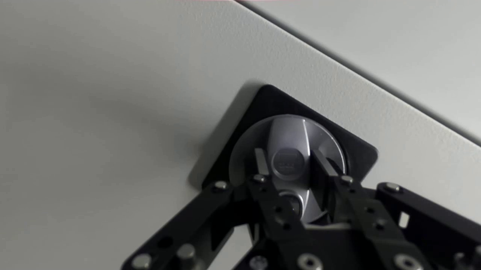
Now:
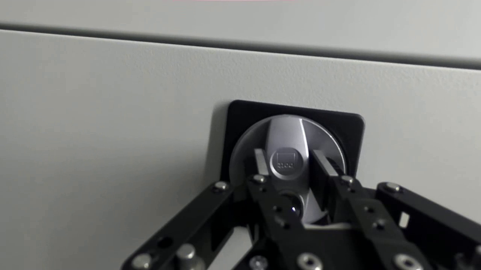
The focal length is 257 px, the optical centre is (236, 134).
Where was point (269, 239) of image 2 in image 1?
on the gripper
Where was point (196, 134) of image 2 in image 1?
[216, 101]
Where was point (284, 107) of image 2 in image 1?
[313, 112]
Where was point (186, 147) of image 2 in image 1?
[200, 108]
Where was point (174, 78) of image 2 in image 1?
[219, 35]
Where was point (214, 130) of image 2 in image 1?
[235, 104]
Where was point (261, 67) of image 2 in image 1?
[309, 64]
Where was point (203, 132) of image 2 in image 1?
[223, 101]
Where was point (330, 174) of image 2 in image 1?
on the gripper
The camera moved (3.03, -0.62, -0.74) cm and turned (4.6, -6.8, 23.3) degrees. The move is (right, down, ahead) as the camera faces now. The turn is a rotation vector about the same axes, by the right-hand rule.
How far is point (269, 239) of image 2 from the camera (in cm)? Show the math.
In image 1: it moves with the camera, so can't triangulate
Estimated depth: about 8.1 cm
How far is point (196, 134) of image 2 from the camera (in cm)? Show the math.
In image 1: (216, 101)
Lens distortion: small
Without the rotation = (216, 101) rotated by (-4.6, 6.8, -23.3) degrees = (239, 126)
Shift in x = 239 - 196 = 43 px
Pixels from centre = 239 - 236 = 3 px
Depth = (focal length * move right - pixels from centre * move ahead) / shift = (257 * 3.03 - 3 * (-0.74)) / 43 = (778.71 - (-2.22)) / 43 = 780.93 / 43 = 18.2 cm
